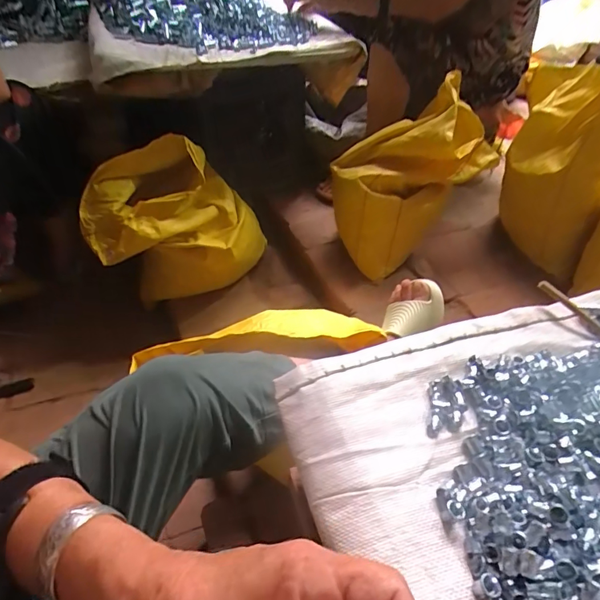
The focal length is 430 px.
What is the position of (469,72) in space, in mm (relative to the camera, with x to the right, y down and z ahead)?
(499, -669, 1274)

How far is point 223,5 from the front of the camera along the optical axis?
0.92m

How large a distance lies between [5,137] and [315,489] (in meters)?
0.87

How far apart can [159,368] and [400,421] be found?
23.7cm

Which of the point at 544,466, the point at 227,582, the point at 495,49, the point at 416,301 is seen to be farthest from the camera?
the point at 495,49

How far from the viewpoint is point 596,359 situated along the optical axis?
0.36 meters

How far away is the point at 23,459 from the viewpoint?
283 mm

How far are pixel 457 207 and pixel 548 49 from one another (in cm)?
170.7

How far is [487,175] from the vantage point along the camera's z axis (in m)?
1.55

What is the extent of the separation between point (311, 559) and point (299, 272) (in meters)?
1.00

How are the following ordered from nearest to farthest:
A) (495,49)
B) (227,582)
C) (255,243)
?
(227,582) < (255,243) < (495,49)

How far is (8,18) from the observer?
1.16 metres

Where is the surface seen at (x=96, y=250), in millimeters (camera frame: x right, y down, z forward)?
(-438, -107, 931)

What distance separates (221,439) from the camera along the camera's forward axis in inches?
17.59

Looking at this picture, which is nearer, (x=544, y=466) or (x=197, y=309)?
(x=544, y=466)

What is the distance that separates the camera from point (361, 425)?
0.32 metres

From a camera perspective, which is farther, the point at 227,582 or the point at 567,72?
the point at 567,72

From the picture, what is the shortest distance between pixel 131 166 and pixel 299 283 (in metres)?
0.48

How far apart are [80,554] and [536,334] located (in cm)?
37.9

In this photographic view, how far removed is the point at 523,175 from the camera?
112.5cm

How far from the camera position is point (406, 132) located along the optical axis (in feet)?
3.32

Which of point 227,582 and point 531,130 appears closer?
point 227,582

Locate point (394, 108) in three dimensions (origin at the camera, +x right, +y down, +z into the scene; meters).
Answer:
(0.284, -0.574, 1.296)
